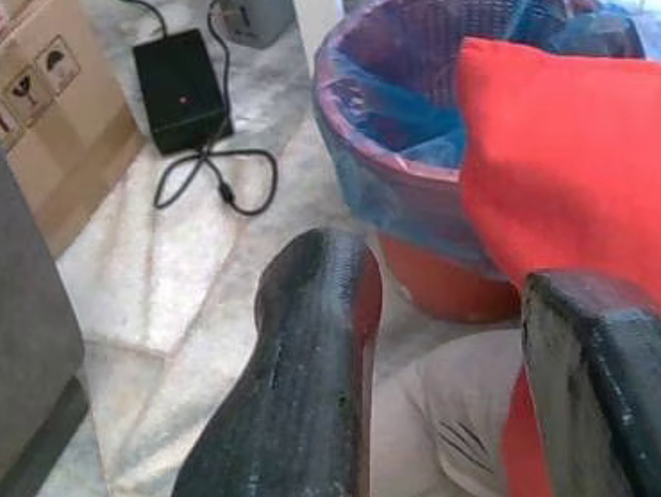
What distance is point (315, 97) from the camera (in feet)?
1.924

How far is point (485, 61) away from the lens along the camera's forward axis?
237 millimetres

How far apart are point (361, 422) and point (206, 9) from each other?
3.608ft

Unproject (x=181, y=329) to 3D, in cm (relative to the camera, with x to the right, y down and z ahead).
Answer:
(-15.3, 8.4, 76.8)

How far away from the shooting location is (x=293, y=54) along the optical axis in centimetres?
101.1

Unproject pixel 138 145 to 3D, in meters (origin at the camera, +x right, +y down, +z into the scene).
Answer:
(-0.236, -0.128, 0.923)

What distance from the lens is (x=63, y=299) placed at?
0.625m

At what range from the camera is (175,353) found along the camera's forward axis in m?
0.753

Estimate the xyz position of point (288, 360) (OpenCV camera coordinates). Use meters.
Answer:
(-0.004, 0.011, 0.070)

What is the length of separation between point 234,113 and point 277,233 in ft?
0.691

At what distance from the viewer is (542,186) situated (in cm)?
21.5

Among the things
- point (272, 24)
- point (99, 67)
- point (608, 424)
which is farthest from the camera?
point (272, 24)

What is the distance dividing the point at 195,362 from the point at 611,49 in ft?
1.599

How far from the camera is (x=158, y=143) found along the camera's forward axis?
0.900 metres

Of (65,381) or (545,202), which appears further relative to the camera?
(65,381)

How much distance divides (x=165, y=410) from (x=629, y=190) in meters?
0.598

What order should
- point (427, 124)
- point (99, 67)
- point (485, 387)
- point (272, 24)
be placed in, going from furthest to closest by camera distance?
1. point (272, 24)
2. point (99, 67)
3. point (427, 124)
4. point (485, 387)

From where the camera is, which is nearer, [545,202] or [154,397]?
[545,202]

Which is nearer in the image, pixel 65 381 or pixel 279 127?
pixel 65 381

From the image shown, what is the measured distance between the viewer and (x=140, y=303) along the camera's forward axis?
795 millimetres

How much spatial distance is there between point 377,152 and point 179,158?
44.5 centimetres

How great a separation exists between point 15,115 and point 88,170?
0.392 ft

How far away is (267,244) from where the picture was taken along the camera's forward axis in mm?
820
